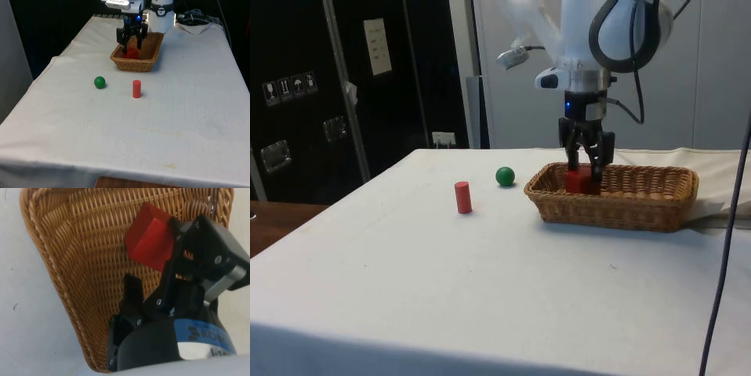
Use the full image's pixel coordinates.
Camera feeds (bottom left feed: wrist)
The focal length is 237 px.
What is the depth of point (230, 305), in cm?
38.5
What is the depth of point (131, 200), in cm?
26.5
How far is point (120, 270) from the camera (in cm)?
32.0
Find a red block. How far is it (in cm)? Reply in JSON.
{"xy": [150, 236], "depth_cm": 23.6}
